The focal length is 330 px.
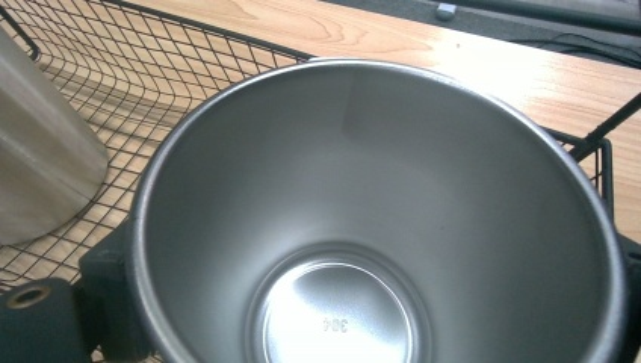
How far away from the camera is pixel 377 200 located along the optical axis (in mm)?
126

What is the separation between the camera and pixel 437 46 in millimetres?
269

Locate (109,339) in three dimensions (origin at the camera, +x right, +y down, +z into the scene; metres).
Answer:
(-0.043, 0.032, 0.066)

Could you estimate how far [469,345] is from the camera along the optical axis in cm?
9.5

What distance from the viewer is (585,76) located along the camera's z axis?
248 mm

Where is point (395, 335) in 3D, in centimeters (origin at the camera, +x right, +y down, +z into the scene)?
(2.8, 5.7, 12.1)

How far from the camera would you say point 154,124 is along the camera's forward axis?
0.231m

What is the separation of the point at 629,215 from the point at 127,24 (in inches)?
15.75

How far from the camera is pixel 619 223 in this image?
0.187 m

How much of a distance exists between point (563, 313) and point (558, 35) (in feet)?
5.455

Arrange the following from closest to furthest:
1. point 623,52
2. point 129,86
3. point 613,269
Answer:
point 613,269 → point 129,86 → point 623,52

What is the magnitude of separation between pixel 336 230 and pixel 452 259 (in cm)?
4.8

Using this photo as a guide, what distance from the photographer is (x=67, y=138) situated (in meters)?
0.176

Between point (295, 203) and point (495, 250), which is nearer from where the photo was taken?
point (495, 250)

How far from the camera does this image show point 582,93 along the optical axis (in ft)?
0.785

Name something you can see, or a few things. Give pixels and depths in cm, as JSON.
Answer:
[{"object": "metal cup", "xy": [38, 165], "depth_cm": 16.4}]

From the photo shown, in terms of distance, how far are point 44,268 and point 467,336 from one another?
0.212 m

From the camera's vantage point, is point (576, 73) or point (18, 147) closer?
point (18, 147)
